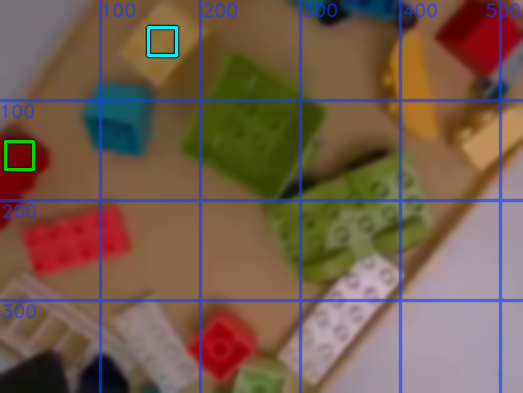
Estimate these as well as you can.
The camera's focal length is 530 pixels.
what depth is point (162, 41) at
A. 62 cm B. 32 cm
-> B.
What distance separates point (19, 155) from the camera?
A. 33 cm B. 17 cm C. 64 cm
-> A.
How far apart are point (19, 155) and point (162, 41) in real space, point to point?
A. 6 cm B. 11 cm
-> B.
